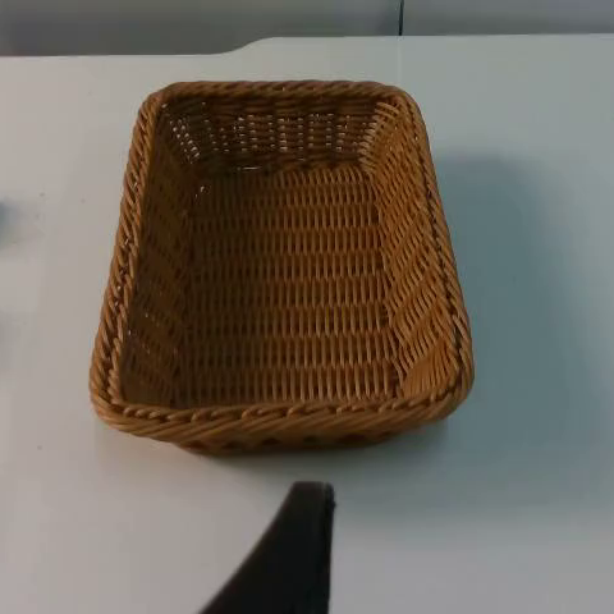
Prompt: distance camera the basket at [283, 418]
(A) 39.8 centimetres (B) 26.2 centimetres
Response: A

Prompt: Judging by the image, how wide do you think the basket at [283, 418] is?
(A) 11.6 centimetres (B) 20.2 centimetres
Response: B

